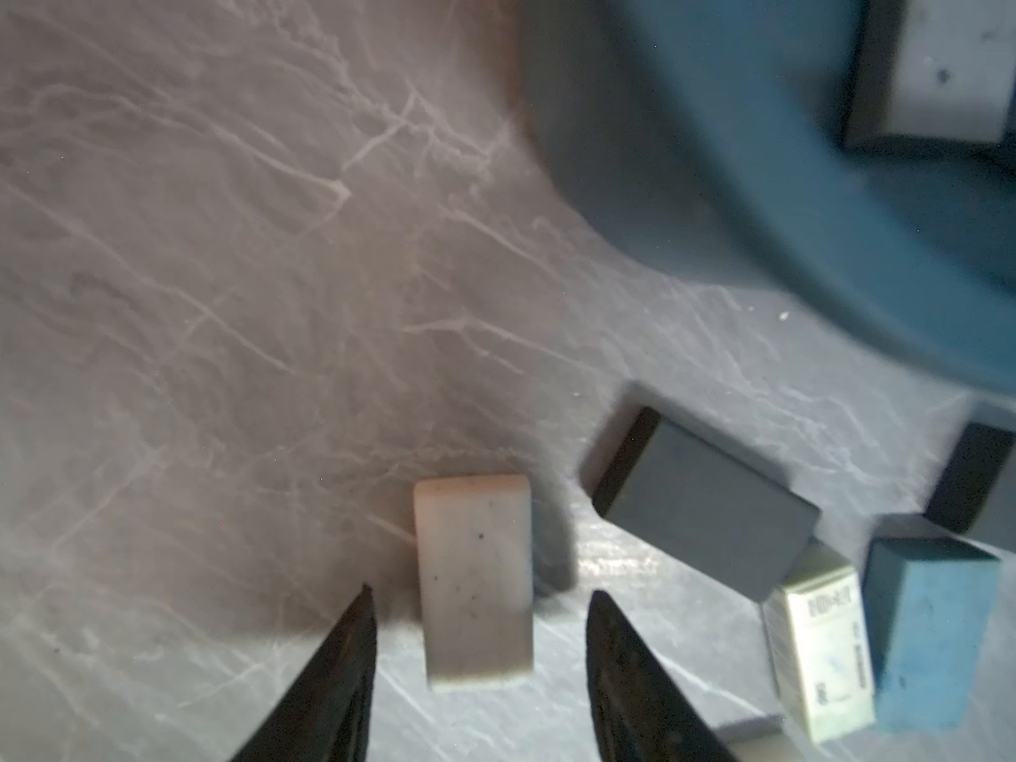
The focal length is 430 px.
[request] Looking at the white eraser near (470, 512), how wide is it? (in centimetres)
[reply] 2.4
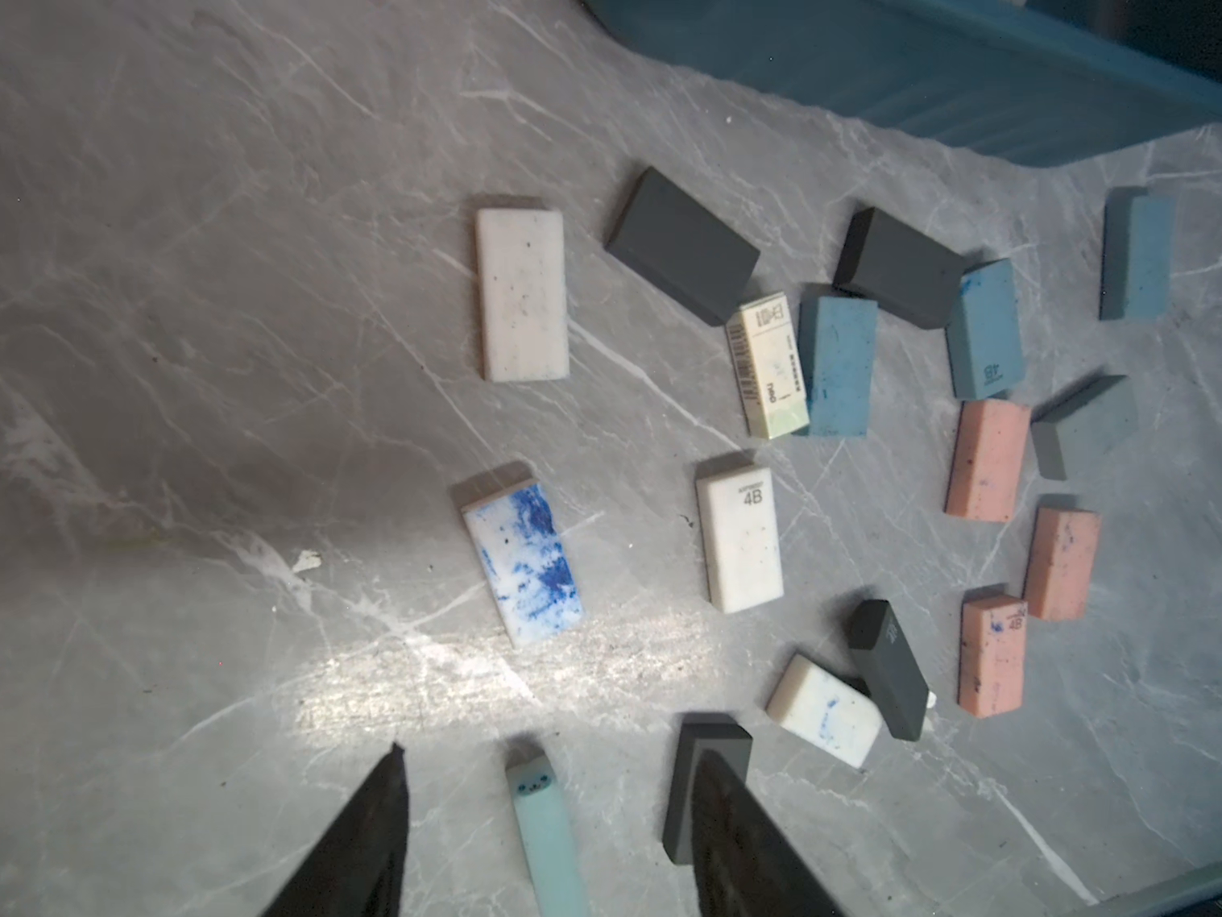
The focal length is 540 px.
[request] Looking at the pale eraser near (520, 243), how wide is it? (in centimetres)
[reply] 2.4
